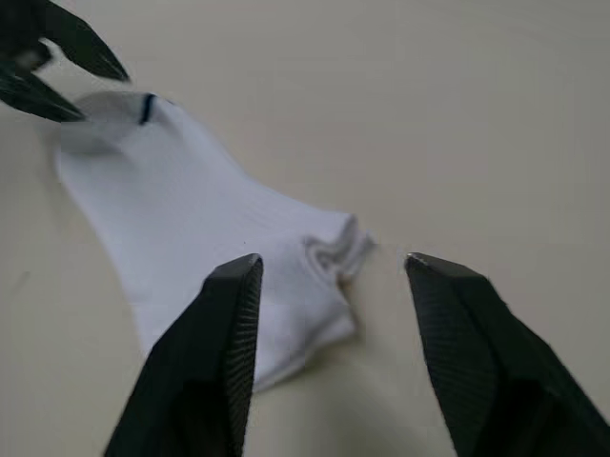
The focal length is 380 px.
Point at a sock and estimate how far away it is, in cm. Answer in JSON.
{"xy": [172, 208], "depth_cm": 19.7}
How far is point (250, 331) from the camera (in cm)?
7.9
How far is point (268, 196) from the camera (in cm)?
18.8
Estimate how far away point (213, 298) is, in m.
0.072
